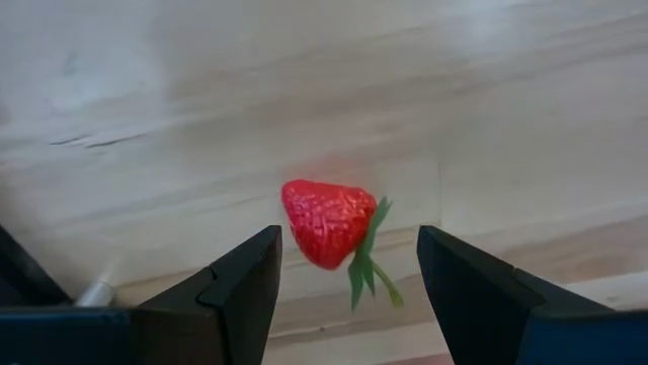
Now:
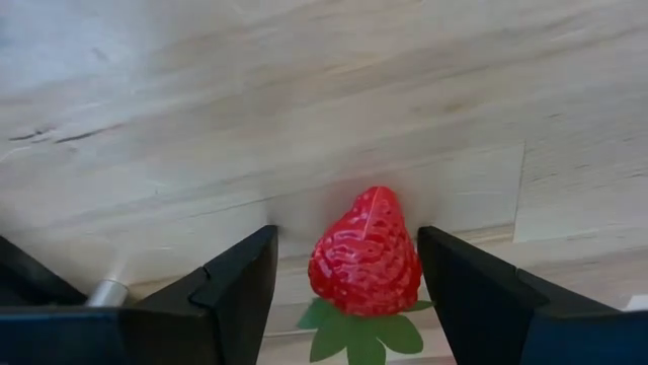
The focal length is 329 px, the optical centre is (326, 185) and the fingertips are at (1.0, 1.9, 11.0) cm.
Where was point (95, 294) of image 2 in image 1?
[84, 295]
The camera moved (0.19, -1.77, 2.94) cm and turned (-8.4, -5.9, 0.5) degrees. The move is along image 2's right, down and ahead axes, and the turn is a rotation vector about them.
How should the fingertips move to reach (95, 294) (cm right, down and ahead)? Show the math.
Match in image 1: (84, 295)
Lens distortion: small
With the camera's turn undone = (84, 295) rotated by (8.4, 5.9, -0.5) degrees = (141, 240)
Disparity in y = 240 - 294 = -54 px
Pixels from centre = 240 - 185 = 55 px
Depth = (focal length · move down - pixels from centre · move ahead) / disparity = (329 · (-1.77) - 55 · 2.94) / (-54) = (-582.33 - 161.7) / (-54) = -744.03 / (-54) = 13.8 cm
Right of the camera = (x - centre x) · depth / focal length = (95 - 326) · 13.8 / 329 = -9.7 cm
Down from the camera = (y - centre y) · depth / focal length = (294 - 185) · 13.8 / 329 = 4.6 cm
Offset = (right, down, depth) - fingertips = (-9.7, 4.6, 13.8) - (1.0, 1.9, 11.0) = (-10.7, 2.7, 2.8) cm
Between the fingers? no
